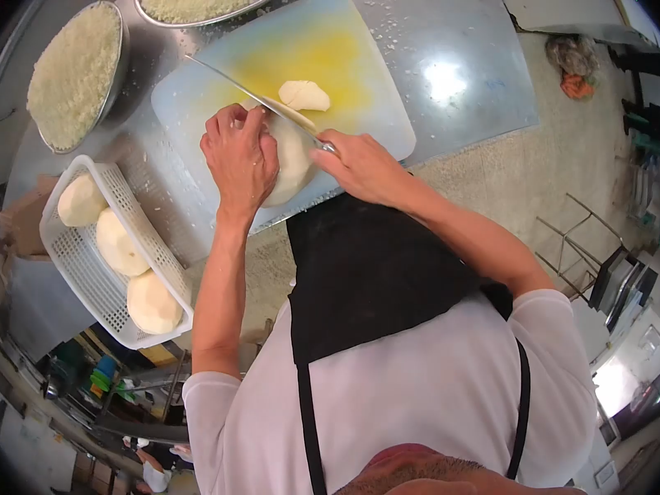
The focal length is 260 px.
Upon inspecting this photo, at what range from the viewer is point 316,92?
0.354 metres

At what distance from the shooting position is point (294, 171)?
33.1 centimetres

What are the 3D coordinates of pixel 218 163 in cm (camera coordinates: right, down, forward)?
(-13.7, -10.3, 28.1)

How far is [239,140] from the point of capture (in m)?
0.266

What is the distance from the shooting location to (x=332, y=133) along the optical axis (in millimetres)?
298

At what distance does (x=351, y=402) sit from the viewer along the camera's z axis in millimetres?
160

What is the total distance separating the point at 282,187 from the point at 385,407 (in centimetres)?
29.3

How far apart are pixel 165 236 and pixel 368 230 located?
1.474ft

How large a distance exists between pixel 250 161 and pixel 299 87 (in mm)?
175

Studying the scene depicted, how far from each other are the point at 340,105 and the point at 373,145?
0.477 ft

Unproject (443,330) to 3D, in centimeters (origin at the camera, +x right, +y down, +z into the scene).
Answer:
(9.2, 6.8, 18.5)

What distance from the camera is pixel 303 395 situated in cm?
17.3

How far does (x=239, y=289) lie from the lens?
346mm

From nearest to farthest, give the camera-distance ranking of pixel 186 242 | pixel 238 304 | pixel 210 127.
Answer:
pixel 210 127 → pixel 238 304 → pixel 186 242

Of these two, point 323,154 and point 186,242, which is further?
point 186,242

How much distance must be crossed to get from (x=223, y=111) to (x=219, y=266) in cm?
19.9

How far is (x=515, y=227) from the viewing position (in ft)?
4.959

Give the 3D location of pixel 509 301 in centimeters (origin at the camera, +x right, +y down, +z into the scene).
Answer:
(16.8, 5.1, 19.1)

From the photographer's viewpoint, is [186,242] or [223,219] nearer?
[223,219]

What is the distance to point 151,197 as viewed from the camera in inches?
17.28

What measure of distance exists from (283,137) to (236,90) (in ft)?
0.429

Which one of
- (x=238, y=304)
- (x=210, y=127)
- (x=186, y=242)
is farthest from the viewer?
(x=186, y=242)
